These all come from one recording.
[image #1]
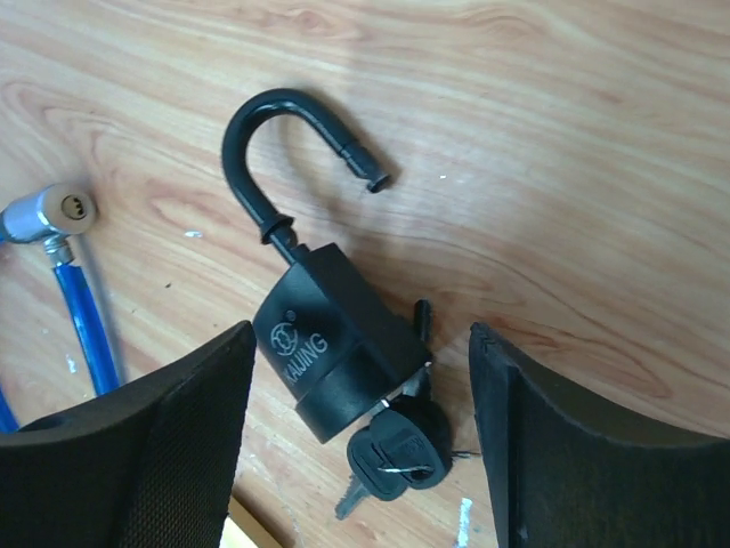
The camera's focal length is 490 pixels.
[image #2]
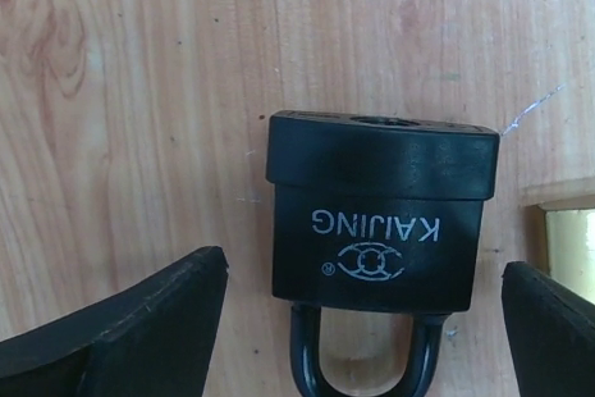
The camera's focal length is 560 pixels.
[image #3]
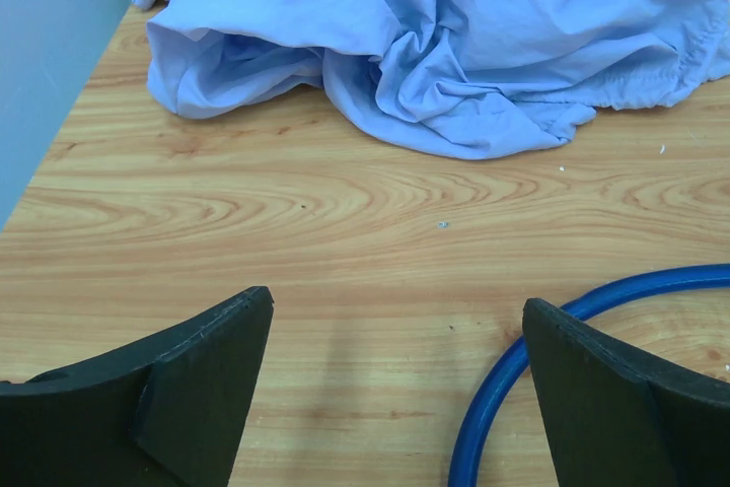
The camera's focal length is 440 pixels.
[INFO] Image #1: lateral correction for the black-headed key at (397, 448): Right
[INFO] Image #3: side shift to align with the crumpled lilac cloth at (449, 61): 2.8cm right
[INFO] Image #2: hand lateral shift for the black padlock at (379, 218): 0.4cm right
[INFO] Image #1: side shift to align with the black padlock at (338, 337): 0.7cm left
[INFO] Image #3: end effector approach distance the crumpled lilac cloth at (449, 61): 17.8cm
